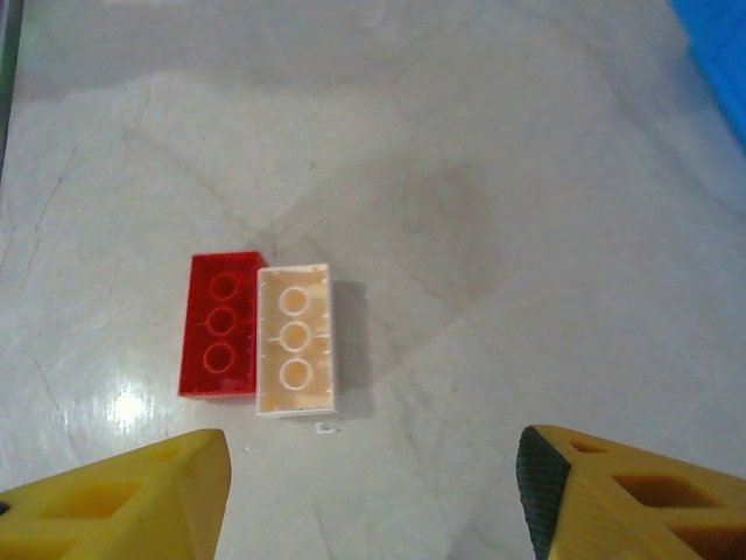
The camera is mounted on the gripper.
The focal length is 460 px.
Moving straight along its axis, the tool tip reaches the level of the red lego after 0.09m.
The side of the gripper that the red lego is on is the left.
